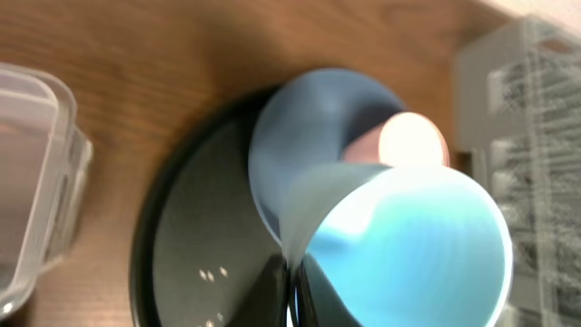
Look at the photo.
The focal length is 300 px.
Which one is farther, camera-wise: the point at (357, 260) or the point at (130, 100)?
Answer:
the point at (130, 100)
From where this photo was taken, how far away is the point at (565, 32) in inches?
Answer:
16.0 inches
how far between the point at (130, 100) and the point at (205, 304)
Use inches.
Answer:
7.8 inches
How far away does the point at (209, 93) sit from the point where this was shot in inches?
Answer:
11.7 inches
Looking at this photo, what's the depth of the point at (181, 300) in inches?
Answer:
10.1 inches
